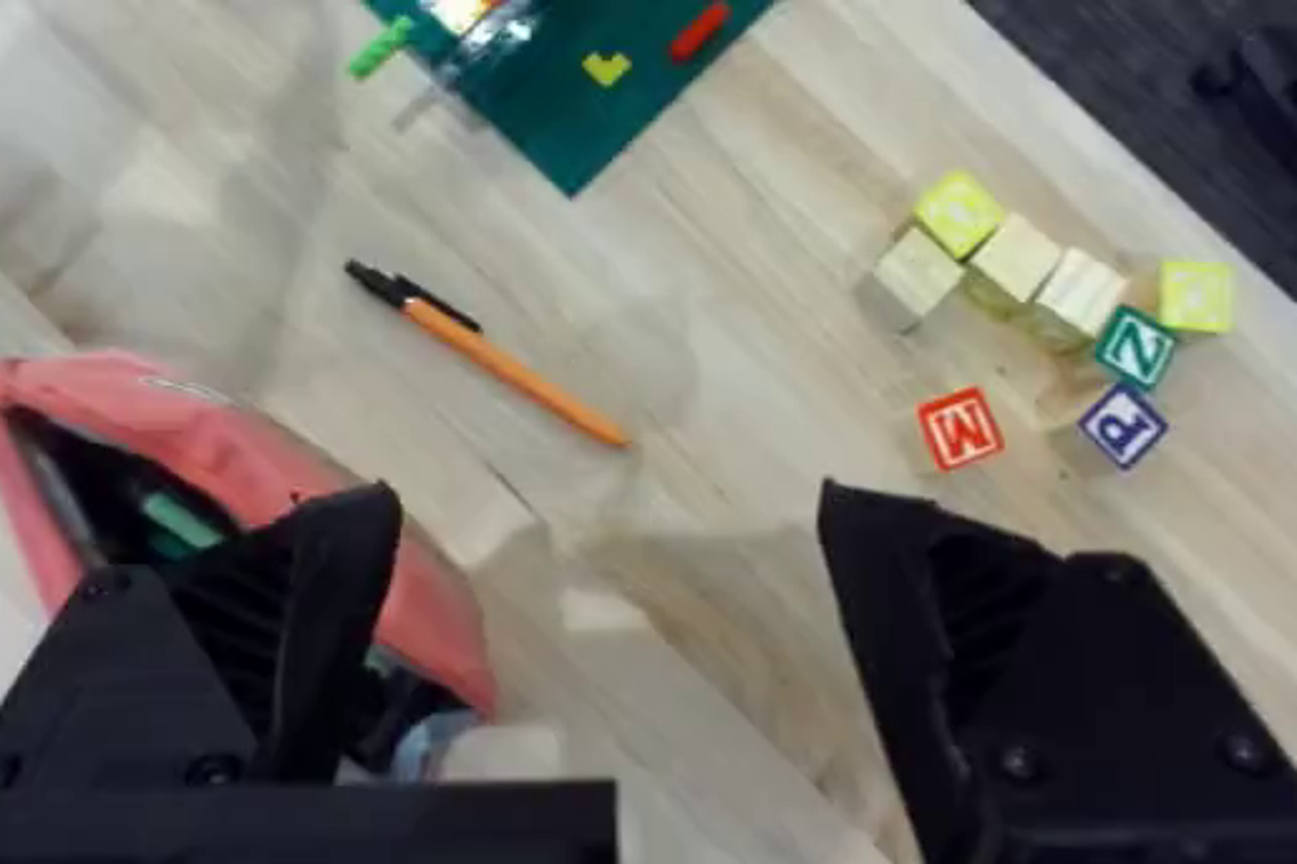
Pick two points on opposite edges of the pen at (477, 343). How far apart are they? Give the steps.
Physical size ≈ 14.6 cm
Opposite edges: (351, 261), (627, 442)
Apparent size = √((627 - 351)² + (442 - 261)²) = 330 px
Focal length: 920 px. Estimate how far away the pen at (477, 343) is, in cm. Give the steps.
Distance = focal length × physical size / apparent size = 920 × 14.6 / 330 = 40.7 cm
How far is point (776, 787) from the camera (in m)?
0.394
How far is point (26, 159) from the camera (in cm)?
41.6
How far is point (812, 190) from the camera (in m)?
0.427
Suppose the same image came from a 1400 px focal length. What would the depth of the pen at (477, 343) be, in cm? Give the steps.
Distance = focal length × physical size / apparent size = 1400 × 14.6 / 330 = 61.9 cm
